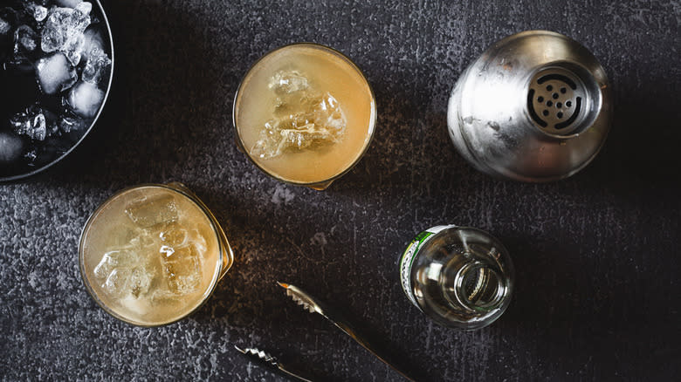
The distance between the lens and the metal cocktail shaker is 32.8 centimeters.
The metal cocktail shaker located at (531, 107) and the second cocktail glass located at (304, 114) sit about 12.5 centimeters from each other.
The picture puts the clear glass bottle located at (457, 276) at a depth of 34.1 centimeters.
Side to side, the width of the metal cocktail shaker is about 8.8 centimeters.
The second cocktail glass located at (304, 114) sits 35.1 centimeters from the camera.
